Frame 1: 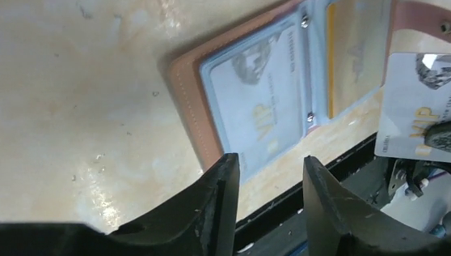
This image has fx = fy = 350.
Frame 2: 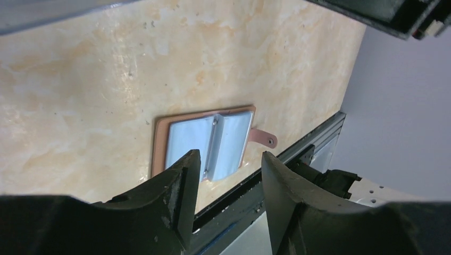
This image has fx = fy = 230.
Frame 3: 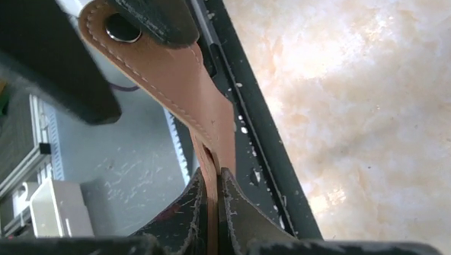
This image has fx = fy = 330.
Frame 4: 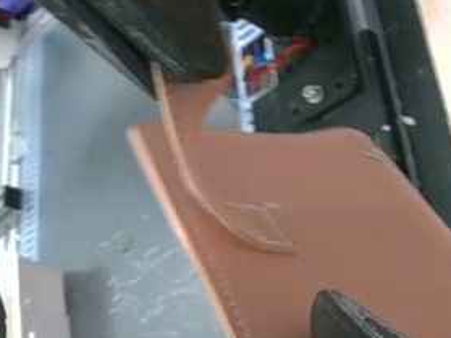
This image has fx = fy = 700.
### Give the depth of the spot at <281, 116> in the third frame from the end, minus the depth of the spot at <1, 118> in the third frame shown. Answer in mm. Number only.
-2883

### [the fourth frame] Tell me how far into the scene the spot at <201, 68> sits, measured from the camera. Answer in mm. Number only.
142

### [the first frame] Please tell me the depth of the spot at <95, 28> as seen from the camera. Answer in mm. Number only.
136

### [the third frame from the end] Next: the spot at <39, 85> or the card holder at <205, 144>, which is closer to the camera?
spot at <39, 85>

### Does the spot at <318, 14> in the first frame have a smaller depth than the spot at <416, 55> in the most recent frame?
Yes

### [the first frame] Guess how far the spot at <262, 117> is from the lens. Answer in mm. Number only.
199

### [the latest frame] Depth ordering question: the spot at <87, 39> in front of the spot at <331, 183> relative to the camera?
Yes

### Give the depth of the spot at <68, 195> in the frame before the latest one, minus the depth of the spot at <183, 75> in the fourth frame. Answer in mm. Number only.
486

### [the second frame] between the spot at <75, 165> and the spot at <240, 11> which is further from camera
spot at <240, 11>

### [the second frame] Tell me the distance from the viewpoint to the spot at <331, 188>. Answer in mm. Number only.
465

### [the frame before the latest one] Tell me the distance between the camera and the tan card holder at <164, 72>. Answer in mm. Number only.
101

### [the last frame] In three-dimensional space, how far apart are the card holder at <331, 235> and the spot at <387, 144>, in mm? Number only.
298

